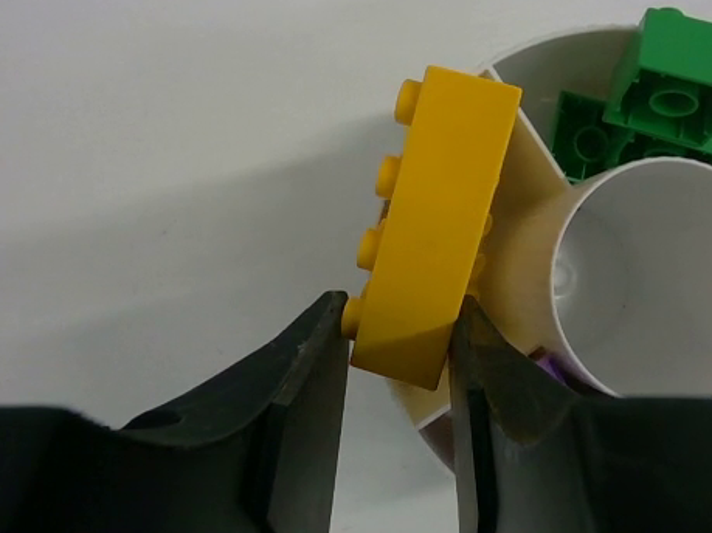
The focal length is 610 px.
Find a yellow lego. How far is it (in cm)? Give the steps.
Position in the image: (421, 254)
Edge pixels: (390, 377), (467, 74)
Span in the image = sqrt((467 - 390)^2 + (377 - 74)^2) = 313 px
Real span: about 6.3 cm
Depth = focal length * real span / span in the image = 610 * 6.3 / 313 = 12.3 cm
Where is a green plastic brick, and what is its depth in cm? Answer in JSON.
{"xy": [686, 75], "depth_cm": 15.3}
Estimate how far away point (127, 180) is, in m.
0.249
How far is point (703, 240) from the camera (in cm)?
17.9
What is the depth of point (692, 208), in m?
0.174
